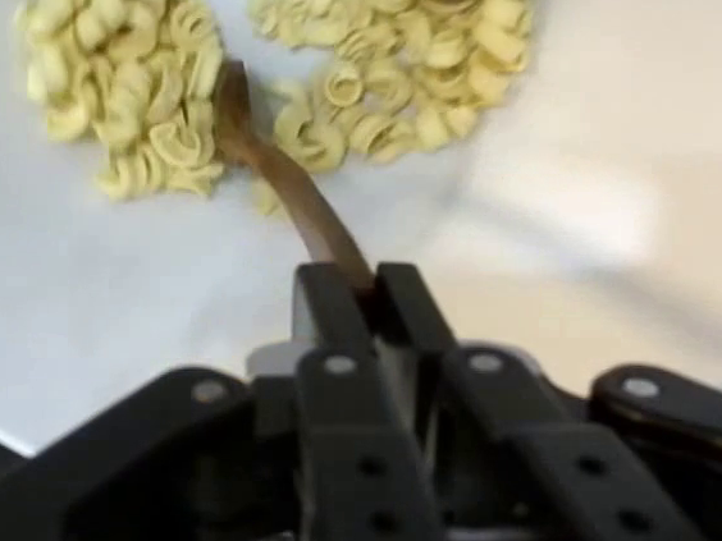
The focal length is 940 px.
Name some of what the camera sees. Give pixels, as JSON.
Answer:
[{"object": "spoon", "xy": [300, 193]}]

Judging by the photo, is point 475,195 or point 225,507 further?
point 475,195

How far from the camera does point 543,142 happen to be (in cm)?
33.6

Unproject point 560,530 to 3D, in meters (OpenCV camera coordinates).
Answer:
(0.019, 0.026, 0.098)

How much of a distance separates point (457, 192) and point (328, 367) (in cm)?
23.5

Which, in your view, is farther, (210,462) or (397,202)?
(397,202)

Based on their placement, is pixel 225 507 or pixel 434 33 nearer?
pixel 225 507

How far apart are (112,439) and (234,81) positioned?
24.3 centimetres

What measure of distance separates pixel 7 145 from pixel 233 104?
0.265 ft

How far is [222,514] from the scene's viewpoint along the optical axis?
12.2 centimetres

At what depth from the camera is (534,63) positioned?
0.335m

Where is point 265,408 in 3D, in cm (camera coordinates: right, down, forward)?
(-1.3, 1.8, 12.5)

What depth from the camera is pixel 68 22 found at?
1.046ft

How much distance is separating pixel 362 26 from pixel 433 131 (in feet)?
0.154

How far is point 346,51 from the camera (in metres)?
0.342

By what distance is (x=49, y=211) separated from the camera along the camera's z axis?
32.0 centimetres

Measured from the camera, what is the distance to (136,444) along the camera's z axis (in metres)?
0.108

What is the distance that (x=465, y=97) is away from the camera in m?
0.349
